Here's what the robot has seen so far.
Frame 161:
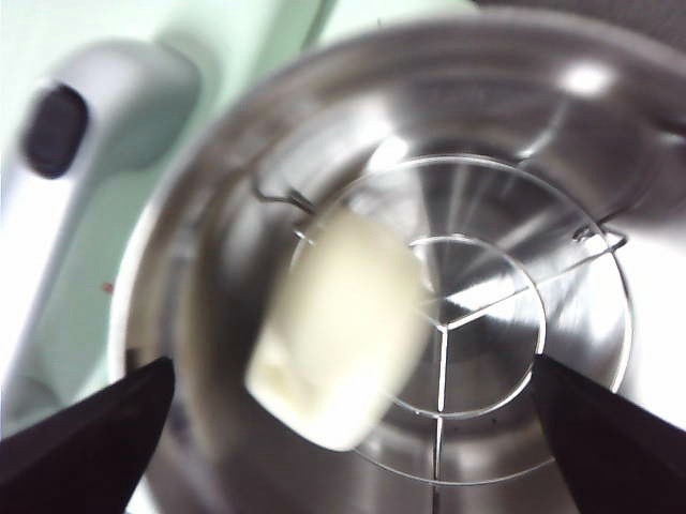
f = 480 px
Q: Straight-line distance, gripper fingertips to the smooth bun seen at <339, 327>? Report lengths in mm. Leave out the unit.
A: 12
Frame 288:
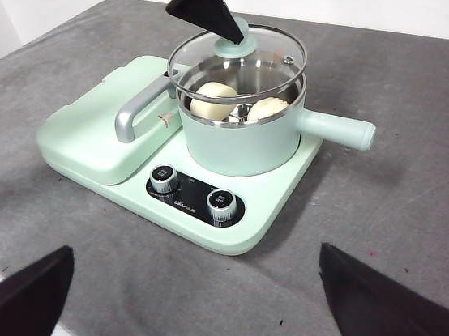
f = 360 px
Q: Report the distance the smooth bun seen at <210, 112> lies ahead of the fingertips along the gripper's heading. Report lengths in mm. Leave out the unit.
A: 326
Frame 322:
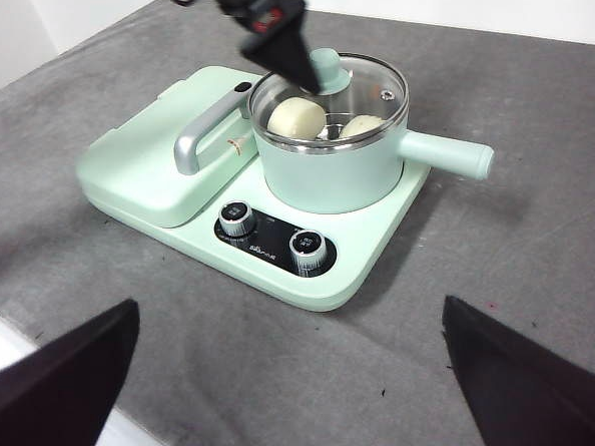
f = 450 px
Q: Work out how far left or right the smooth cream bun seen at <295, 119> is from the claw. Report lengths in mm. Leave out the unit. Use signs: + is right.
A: 5
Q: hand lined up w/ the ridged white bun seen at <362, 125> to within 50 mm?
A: no
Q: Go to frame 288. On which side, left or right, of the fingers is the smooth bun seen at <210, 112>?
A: right
